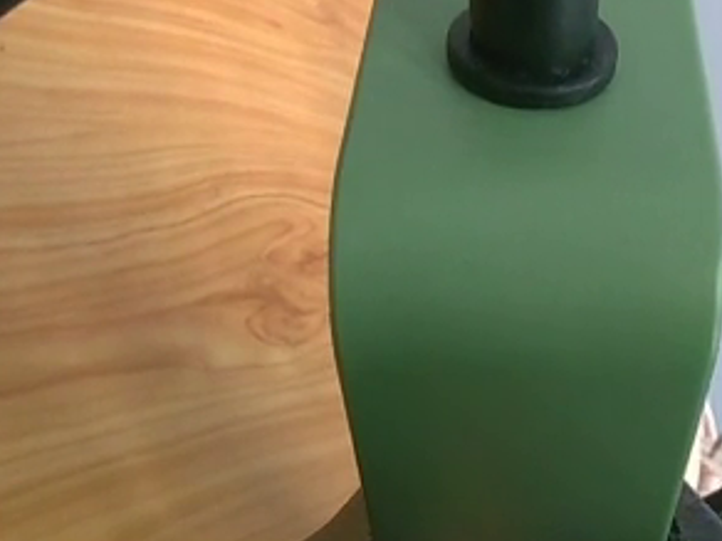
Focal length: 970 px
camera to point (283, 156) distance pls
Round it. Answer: About 11 in.
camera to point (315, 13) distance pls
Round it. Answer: About 12 in.
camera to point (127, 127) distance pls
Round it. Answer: About 9 in.
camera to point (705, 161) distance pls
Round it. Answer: About 3 in.
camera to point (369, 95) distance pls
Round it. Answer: About 3 in.
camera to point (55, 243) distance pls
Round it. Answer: About 8 in.
